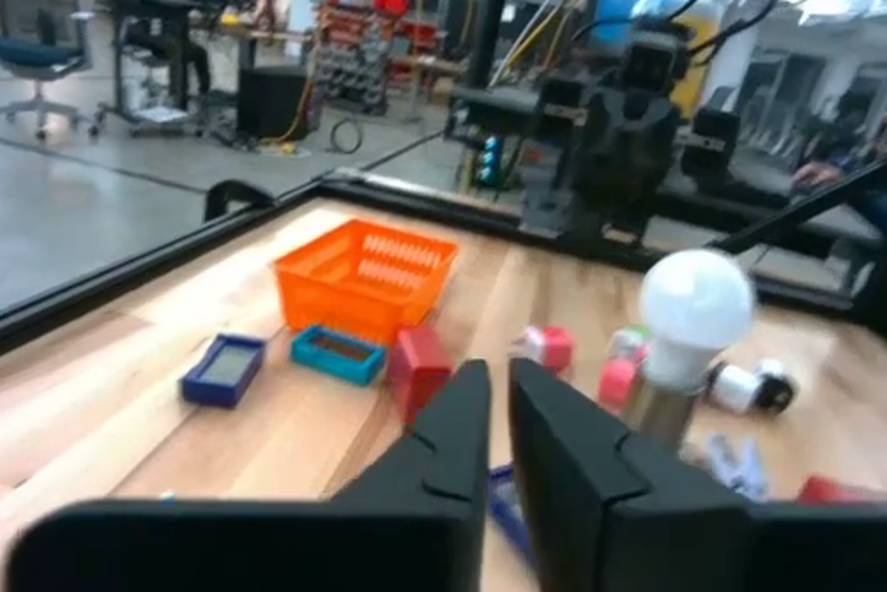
[request] How far laterally do the gripper fingers have to travel to be aligned with the white bulb?
[1] right by 5 inches
[2] left by 5 inches
[reply] 1
[request] What forward distance along the gripper's pointing direction separates the fingertips from the red block located at (417,373)?
[1] 9 inches
[2] 5 inches
[3] 14 inches
[4] 3 inches
[reply] 1
[request] What distance is the white bulb from the camera at?
[1] 3 inches
[2] 12 inches
[3] 6 inches
[reply] 2
[request] Do you need to move left to be aligned with the red block located at (417,373)?
[1] Yes
[2] No
[reply] 1
